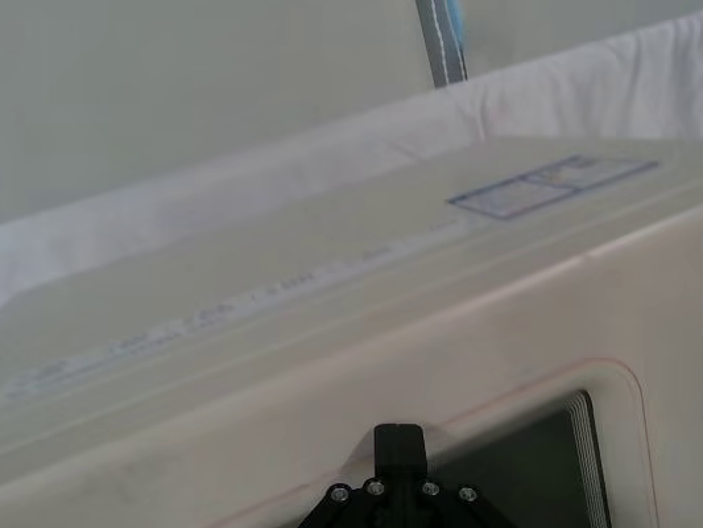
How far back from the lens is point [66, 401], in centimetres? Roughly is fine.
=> 19 cm
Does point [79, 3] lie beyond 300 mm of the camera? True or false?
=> true
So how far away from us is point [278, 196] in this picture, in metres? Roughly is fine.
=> 0.49 m
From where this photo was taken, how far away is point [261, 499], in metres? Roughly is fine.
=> 0.17 m
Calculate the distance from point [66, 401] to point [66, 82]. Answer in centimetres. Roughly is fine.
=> 60 cm
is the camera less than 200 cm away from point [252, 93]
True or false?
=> true
